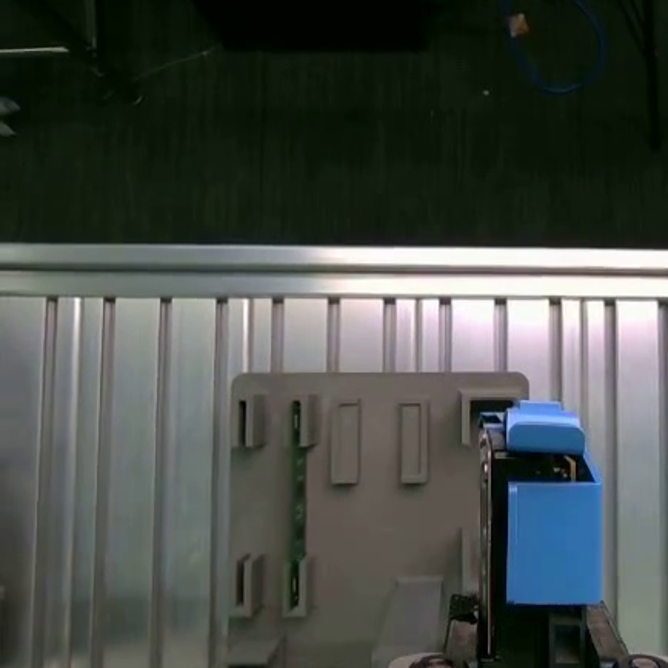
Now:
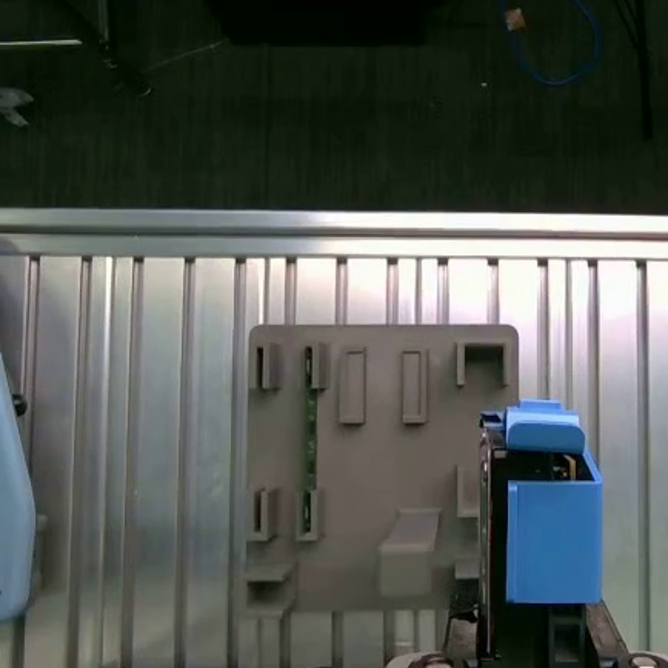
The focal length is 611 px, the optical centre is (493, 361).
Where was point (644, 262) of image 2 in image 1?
[666, 301]
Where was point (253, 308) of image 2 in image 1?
[236, 355]
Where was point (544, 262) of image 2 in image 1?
[556, 302]
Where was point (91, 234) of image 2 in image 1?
[59, 272]
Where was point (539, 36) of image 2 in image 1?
[543, 43]
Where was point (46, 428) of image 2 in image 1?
[6, 489]
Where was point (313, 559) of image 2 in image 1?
[302, 636]
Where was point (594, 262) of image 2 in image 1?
[612, 302]
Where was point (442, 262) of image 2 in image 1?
[444, 302]
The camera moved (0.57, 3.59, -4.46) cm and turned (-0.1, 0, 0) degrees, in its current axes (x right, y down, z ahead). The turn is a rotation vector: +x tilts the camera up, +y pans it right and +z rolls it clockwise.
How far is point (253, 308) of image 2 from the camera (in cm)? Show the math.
Same point in image 1: (236, 355)
Lens distortion: small
With the camera's turn undone = (236, 355) rotated by (0.1, 0, 0) degrees = (236, 354)
Parallax in y = 354 − 308 = 46 px
Pixels from centre = 354 − 361 = -7 px
Depth = (focal length × move down − pixels from centre × move ahead) / parallax = (611 × 3.59 − (-7) × (-4.46)) / 46 = (2193.49 − 31.22) / 46 = 2162.27 / 46 = 47.0 cm
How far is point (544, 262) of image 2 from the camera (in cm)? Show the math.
Same point in image 1: (556, 302)
Lens distortion: small
With the camera's turn undone = (556, 302) rotated by (0.1, 0, 0) degrees = (556, 301)
Parallax in y = 301 − 262 = 39 px
Pixels from centre = 301 − 361 = -60 px
Depth = (focal length × move down − pixels from centre × move ahead) / parallax = (611 × 3.59 − (-60) × (-4.46)) / 39 = (2193.49 − 267.6) / 39 = 1925.89 / 39 = 49.4 cm
